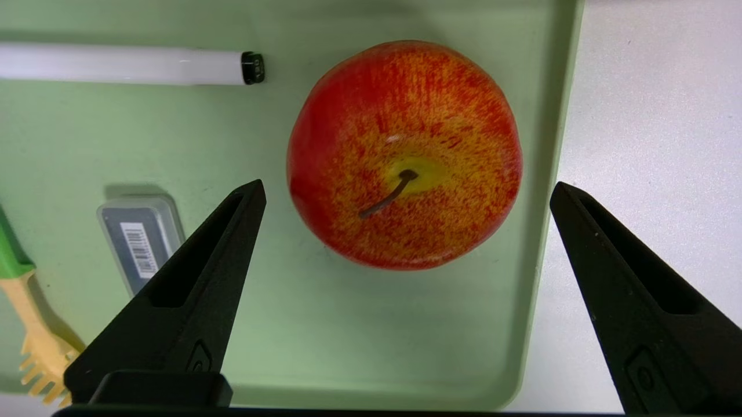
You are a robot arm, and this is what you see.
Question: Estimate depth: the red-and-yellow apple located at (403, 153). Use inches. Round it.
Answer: Roughly 4 inches.

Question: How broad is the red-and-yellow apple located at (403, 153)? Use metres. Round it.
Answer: Roughly 0.07 metres.

